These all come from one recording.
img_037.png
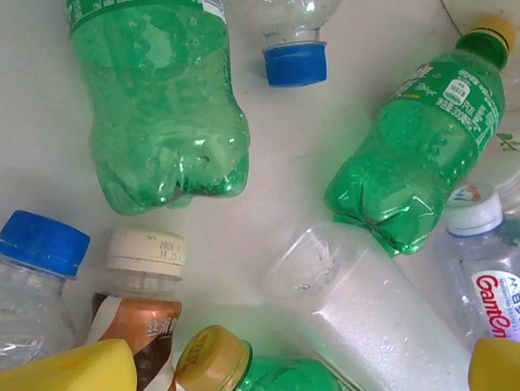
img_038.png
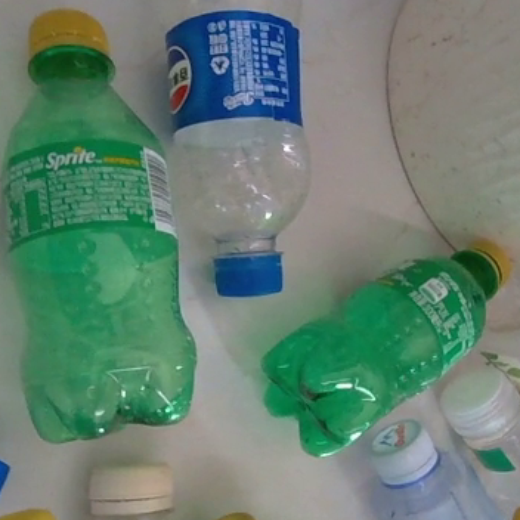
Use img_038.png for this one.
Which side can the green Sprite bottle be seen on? left
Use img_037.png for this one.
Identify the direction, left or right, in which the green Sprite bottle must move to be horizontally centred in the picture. left
